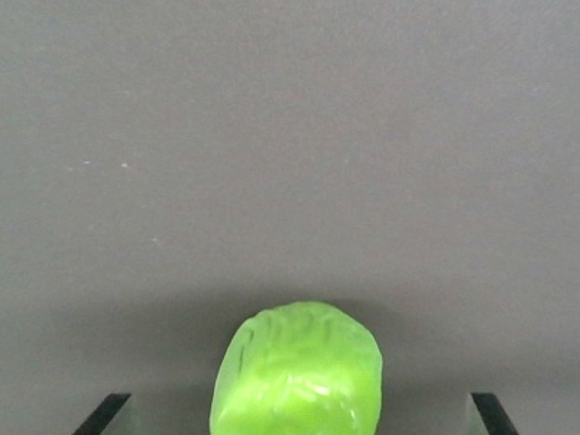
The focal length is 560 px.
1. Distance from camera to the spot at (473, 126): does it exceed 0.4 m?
No
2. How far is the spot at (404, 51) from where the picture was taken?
0.239 m
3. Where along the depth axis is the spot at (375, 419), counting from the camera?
0.210 m
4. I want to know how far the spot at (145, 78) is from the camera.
0.248 m
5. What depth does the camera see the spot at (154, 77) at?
0.248 m
